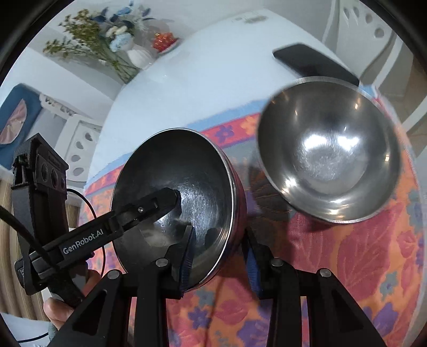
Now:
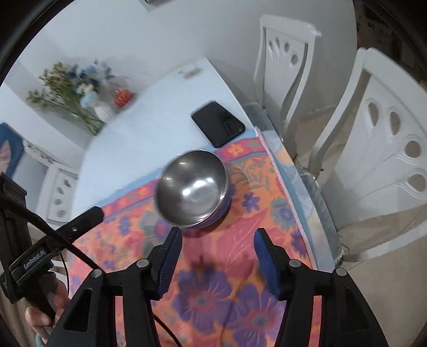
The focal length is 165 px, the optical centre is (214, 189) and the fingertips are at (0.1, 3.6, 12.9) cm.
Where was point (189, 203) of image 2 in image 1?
[304, 165]
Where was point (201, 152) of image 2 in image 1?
[334, 85]
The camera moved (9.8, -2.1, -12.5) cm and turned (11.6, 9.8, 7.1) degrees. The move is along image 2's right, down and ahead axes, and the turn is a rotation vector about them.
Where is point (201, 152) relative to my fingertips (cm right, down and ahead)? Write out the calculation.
Match in image 1: (334, 85)
Lens distortion: too large to triangulate
Estimated depth ≈ 24.0 cm
Right of the camera ≈ -2.0 cm
Down from the camera ≈ -5.5 cm
From the fingertips = (right, down, depth) − fingertips = (-2.0, -5.5, 24.0) − (0.1, 3.6, 12.9) = (-2.1, -9.1, 11.1) cm
If I closed now, would that point be between the fingertips? no
